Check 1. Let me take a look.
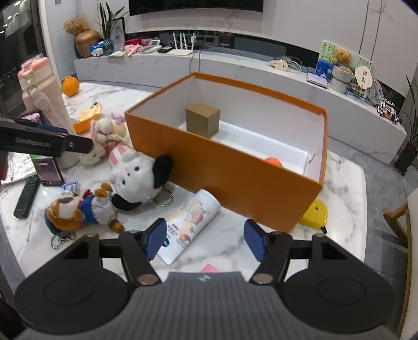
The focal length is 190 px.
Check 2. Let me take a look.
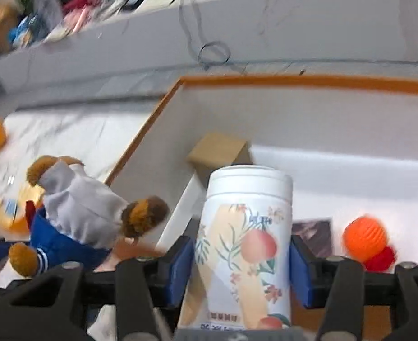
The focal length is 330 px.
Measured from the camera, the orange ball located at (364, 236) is 10.9 inches away.
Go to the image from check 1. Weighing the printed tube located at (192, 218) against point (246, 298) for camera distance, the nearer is point (246, 298).
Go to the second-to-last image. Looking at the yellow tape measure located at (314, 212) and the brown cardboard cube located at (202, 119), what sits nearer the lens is the yellow tape measure.
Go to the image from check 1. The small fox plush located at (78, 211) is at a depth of 8.6 inches.
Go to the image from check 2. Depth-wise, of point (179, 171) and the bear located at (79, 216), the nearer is the bear located at (79, 216).
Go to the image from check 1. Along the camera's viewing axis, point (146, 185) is 10.1 inches out.
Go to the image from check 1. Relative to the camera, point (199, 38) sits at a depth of 54.1 inches.
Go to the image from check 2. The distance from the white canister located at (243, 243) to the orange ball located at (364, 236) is 8.2 inches.
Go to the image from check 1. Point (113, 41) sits 62.8 inches from the camera.
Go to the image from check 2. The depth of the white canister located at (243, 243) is 4.5 inches.
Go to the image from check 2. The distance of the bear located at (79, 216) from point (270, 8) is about 47.7 inches.
